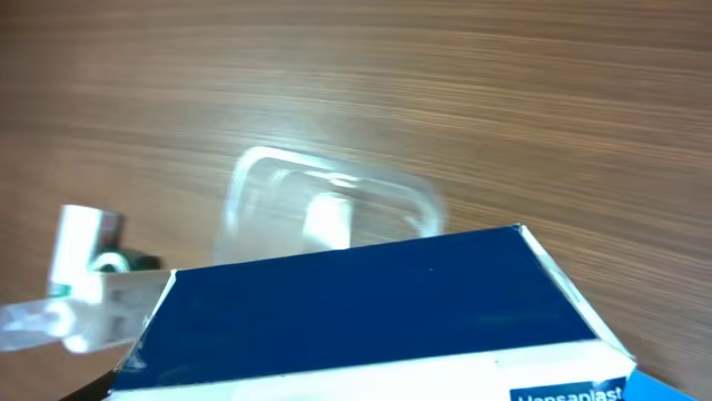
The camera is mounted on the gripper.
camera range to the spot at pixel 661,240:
9.0 inches
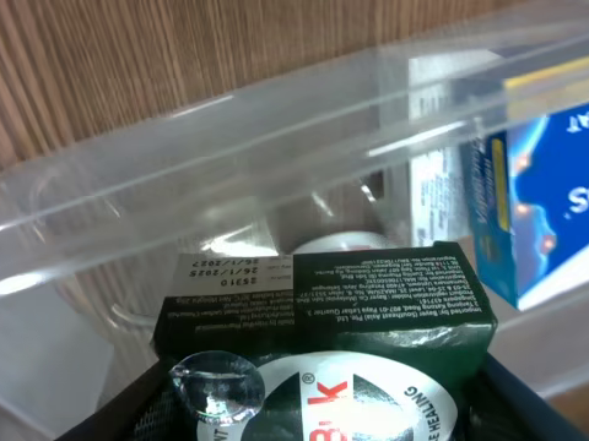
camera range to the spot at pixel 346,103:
6.8 inches
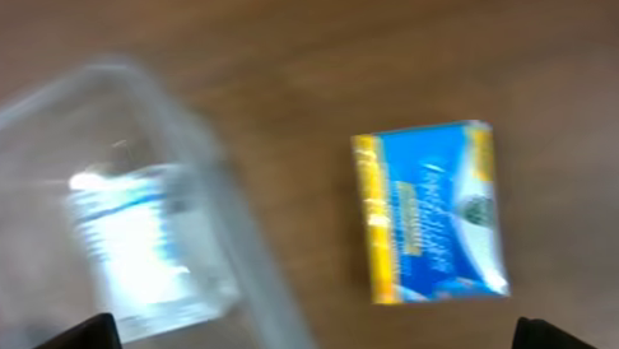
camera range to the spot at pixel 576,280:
10.9 inches
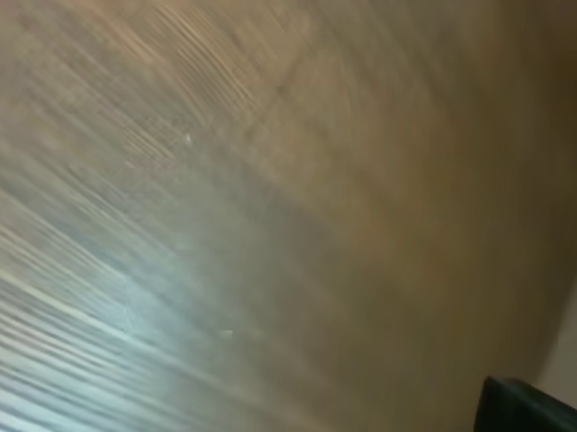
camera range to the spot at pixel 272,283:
13.9 inches
